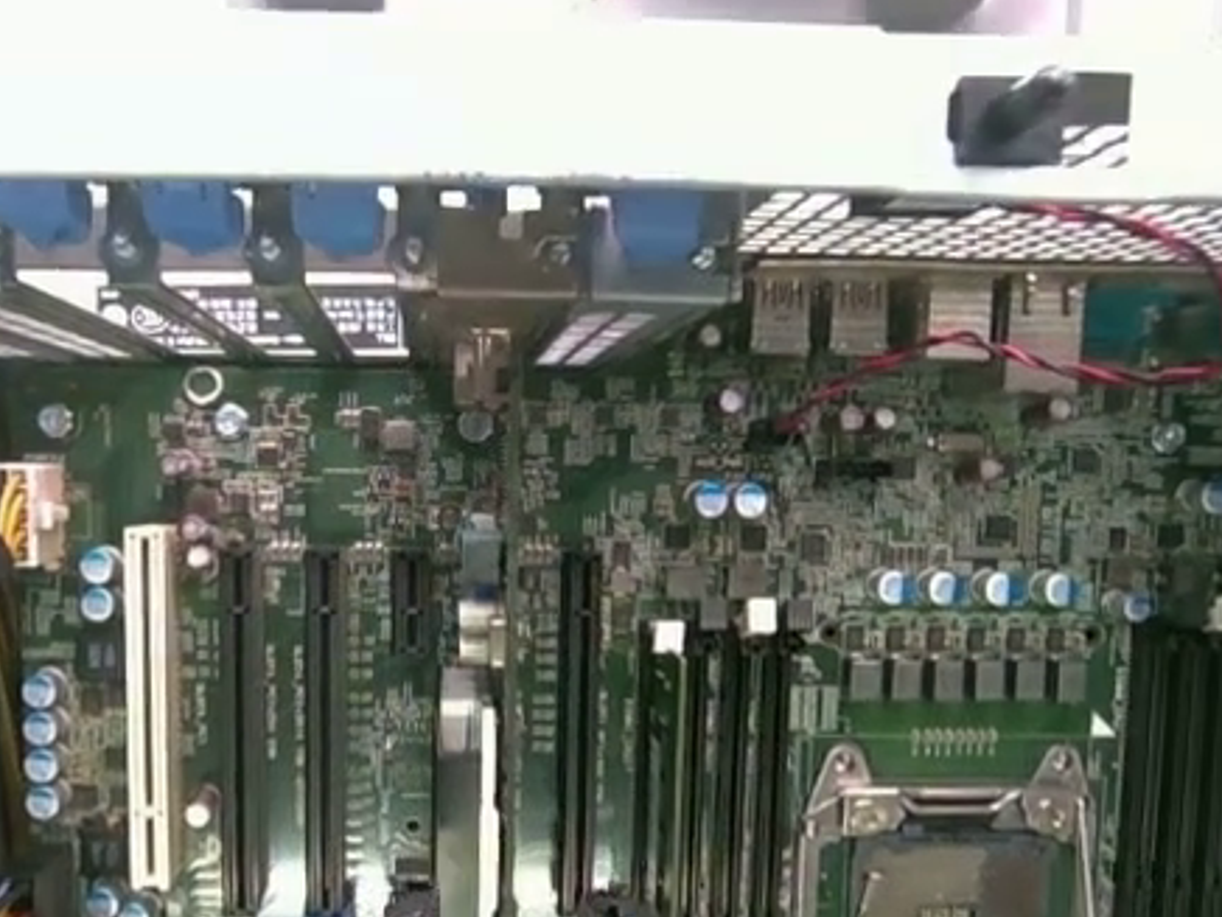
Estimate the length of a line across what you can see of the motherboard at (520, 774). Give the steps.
True span ≈ 27.5 cm
Edges: (32, 823), (1132, 715)
Span in pixels = √((1132 − 32)² + (823 − 715)²) = 1105 px
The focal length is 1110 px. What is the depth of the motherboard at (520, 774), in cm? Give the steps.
Depth = focal length × true span / span in pixels = 1110 × 27.5 / 1105 = 27.6 cm
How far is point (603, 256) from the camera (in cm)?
15.4
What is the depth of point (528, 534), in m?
0.268
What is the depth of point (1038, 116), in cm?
11.2
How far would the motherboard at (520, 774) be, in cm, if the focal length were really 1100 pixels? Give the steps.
Depth = focal length × true span / span in pixels = 1100 × 27.5 / 1105 = 27.4 cm
